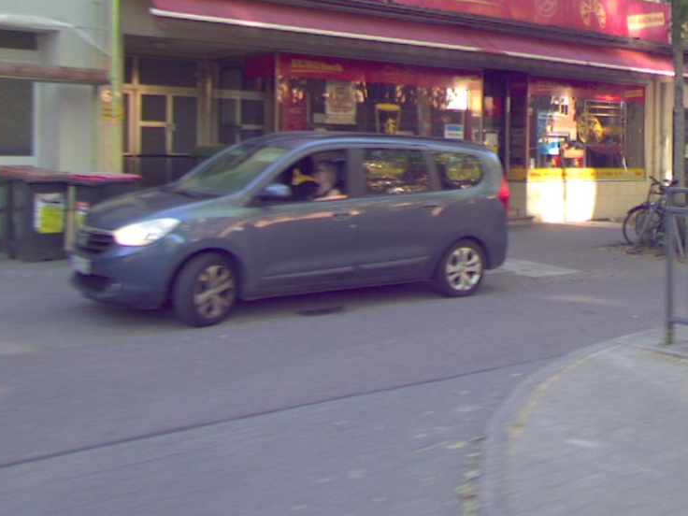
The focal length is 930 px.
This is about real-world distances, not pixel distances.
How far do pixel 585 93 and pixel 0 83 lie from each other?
1071 cm

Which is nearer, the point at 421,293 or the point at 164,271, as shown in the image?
the point at 164,271

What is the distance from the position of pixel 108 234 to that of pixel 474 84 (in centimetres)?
970

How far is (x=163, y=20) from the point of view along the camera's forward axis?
12036 millimetres

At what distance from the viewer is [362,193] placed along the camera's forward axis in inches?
357

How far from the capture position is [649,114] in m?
19.3

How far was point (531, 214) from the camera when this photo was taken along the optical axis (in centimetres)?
1755

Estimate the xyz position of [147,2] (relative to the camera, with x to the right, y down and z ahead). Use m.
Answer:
(-2.71, -3.44, 13.33)

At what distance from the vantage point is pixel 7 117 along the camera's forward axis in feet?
43.6

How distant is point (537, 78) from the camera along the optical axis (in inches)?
686

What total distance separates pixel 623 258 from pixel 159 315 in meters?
6.72

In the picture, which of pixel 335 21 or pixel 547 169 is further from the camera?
pixel 547 169

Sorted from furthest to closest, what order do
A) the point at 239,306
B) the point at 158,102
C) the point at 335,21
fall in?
the point at 158,102
the point at 335,21
the point at 239,306

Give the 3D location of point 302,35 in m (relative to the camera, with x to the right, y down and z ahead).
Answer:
(-0.57, -3.02, 13.11)

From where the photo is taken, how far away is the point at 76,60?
12821mm

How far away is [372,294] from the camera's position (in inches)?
381

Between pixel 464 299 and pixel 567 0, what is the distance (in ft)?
31.1

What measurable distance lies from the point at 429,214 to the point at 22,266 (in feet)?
16.0

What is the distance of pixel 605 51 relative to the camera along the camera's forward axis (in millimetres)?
16925

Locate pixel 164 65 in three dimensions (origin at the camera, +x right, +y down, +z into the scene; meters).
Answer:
(-2.98, -3.16, 16.27)

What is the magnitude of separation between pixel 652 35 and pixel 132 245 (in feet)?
44.2

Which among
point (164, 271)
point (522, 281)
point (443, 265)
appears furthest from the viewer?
point (522, 281)

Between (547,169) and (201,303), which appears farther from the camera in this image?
(547,169)
